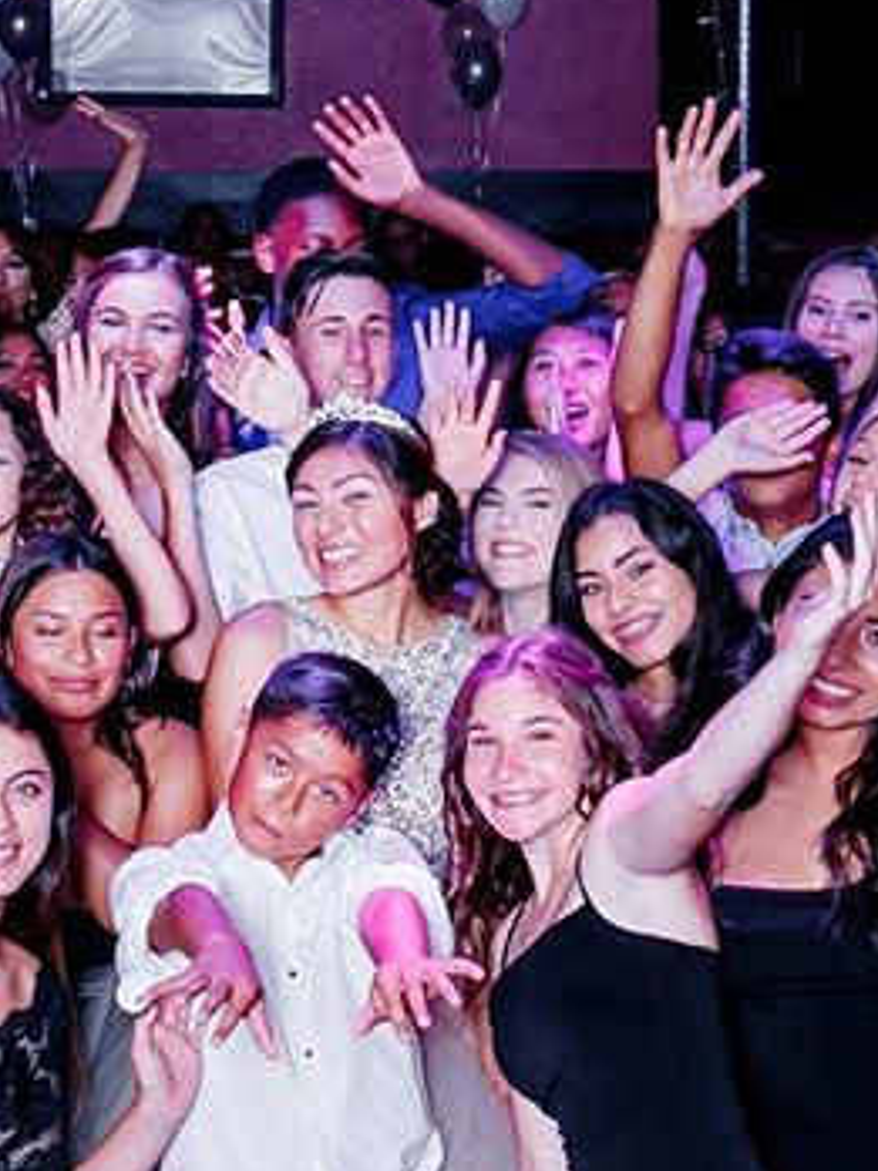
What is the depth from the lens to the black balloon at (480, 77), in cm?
1171.1
